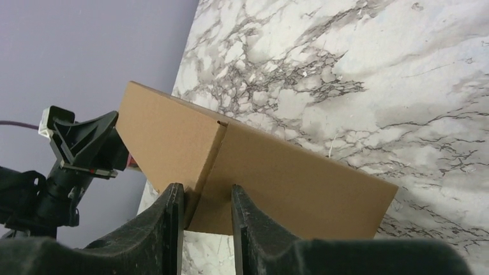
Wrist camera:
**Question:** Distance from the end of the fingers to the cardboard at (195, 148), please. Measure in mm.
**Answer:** approximately 24 millimetres

